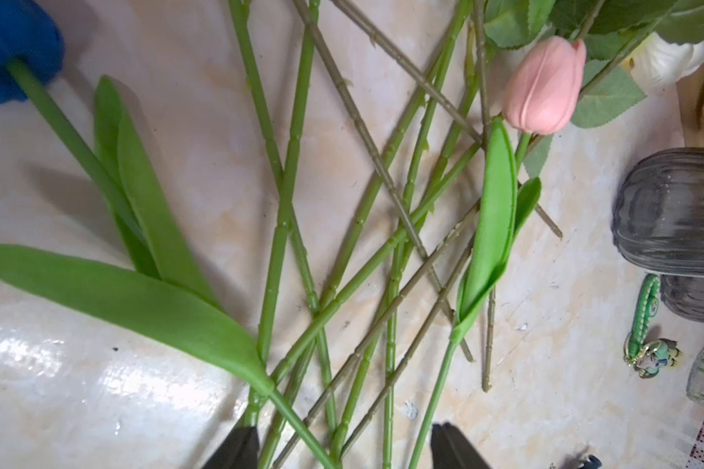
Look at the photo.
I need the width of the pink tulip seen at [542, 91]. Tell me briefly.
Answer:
Something like 1.3 inches.
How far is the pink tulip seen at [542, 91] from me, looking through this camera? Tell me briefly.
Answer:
Around 6.4 inches.
